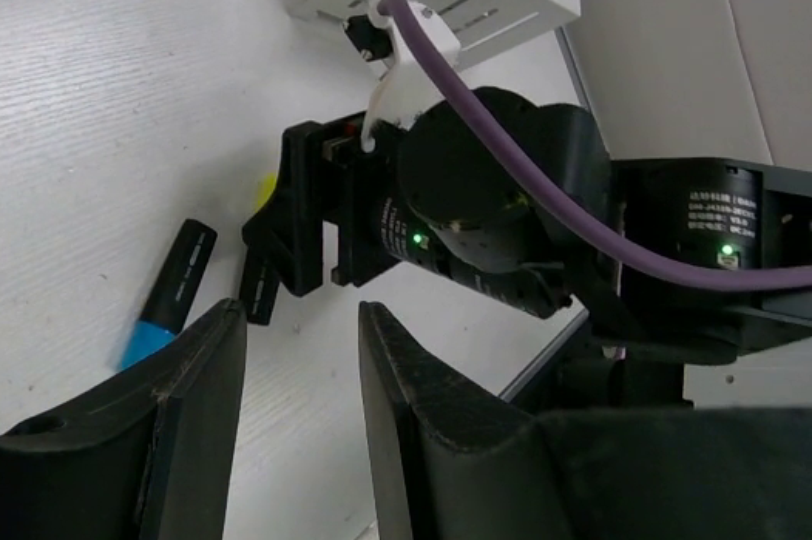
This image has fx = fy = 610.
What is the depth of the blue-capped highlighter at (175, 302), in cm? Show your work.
Real span ≈ 2.5 cm
Edge pixels: (151, 292), (190, 308)
Span in pixels = √((190 − 151)² + (308 − 292)²) = 42 px
Distance = focal length × real span / span in pixels = 610 × 2.5 / 42 = 36.3 cm
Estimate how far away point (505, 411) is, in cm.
7.8
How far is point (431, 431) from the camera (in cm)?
6.8
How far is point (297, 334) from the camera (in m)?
0.433
